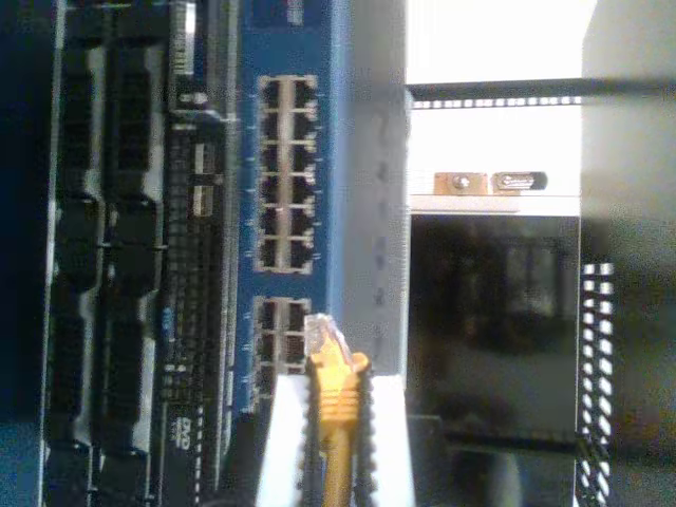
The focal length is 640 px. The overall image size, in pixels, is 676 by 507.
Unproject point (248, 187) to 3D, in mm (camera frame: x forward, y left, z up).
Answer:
(282, 43, 28)

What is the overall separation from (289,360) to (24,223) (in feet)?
0.443

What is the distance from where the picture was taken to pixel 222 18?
0.931 ft

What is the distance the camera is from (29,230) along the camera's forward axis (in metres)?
0.291

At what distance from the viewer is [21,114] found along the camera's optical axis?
291mm

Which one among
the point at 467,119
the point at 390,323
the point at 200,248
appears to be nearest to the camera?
the point at 200,248

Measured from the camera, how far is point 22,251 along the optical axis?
0.291 meters

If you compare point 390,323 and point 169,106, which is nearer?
point 169,106

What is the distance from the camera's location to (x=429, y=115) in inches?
30.35

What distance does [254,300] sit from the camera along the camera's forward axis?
0.923 ft

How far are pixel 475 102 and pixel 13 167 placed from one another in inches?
22.70

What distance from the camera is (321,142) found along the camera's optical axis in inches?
11.04

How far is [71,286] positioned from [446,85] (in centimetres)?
57.5

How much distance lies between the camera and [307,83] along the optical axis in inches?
11.16

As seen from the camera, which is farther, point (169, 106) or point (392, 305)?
point (392, 305)

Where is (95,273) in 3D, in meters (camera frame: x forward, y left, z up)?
(0.286, 0.110, -0.010)

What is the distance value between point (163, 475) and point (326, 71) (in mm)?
188

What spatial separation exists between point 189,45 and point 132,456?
17.8cm

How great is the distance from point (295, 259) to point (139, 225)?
7.0 cm

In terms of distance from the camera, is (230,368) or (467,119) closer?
(230,368)

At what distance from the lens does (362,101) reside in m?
0.332

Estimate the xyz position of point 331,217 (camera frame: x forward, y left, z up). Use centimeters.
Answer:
(27.7, 0.6, 1.5)

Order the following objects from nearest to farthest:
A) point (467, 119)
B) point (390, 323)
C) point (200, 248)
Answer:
point (200, 248) → point (390, 323) → point (467, 119)
